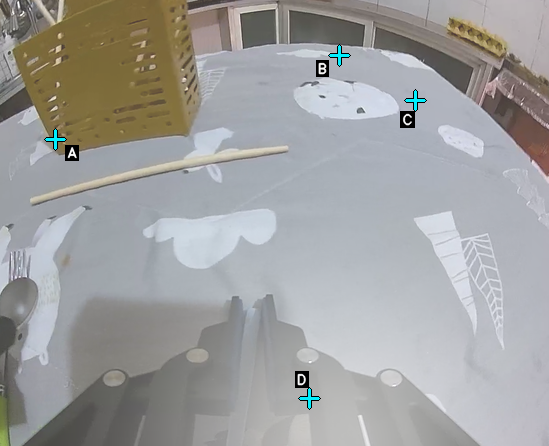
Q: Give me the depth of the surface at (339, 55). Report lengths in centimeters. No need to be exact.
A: 34
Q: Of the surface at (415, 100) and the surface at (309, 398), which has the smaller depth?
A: surface at (309, 398)
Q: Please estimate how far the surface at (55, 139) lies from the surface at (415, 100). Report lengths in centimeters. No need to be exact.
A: 39
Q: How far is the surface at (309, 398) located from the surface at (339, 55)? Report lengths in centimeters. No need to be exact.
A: 41
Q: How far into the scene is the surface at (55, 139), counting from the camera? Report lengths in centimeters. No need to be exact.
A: 20
